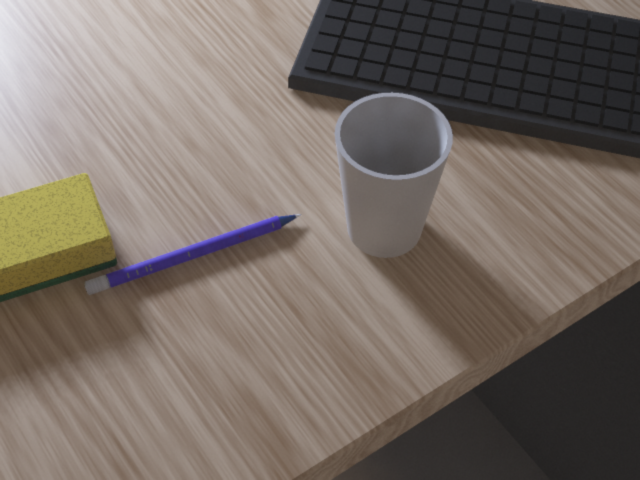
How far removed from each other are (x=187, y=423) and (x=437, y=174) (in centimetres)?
19.9

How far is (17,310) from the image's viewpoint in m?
0.62

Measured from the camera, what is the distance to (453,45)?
740 mm

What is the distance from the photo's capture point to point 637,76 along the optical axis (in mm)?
727

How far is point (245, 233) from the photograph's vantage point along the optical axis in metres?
0.65

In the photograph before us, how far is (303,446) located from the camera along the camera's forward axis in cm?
56.7

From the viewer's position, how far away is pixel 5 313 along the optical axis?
618 mm

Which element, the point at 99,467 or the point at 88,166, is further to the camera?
the point at 88,166

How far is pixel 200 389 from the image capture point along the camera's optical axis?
588mm

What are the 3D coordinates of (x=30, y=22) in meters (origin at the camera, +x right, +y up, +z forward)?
(-0.218, 0.163, 0.775)

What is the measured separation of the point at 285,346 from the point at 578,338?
27.96 inches

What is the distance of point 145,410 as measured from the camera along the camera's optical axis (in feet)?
1.90

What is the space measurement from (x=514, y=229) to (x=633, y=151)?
10.6cm

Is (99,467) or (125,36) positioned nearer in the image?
(99,467)

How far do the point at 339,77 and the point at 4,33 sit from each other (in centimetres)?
25.5

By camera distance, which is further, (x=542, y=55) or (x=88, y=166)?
(x=542, y=55)

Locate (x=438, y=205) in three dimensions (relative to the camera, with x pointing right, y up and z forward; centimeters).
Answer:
(7.7, 2.3, 67.2)
